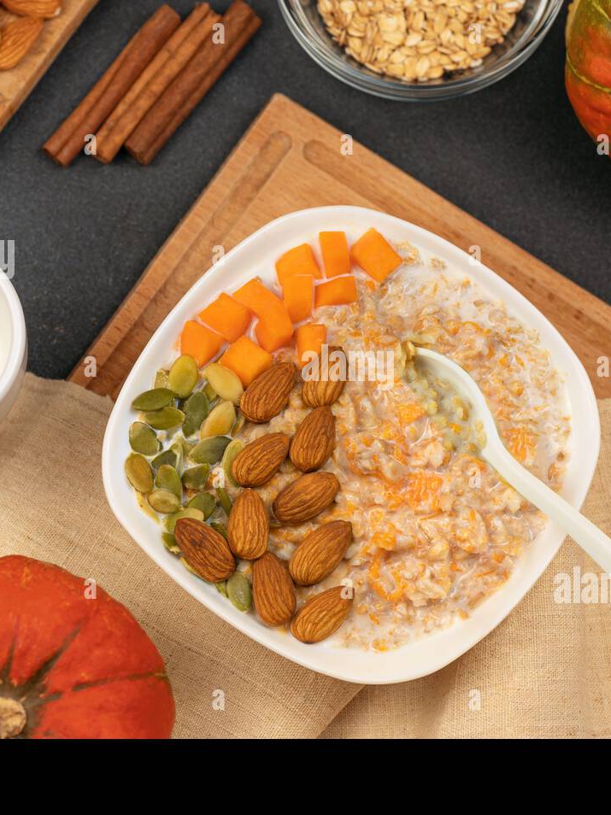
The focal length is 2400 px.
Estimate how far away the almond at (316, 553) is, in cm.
78.0
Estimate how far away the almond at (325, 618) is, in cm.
78.0
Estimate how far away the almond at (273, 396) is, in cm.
79.4
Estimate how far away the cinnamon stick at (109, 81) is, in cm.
86.0
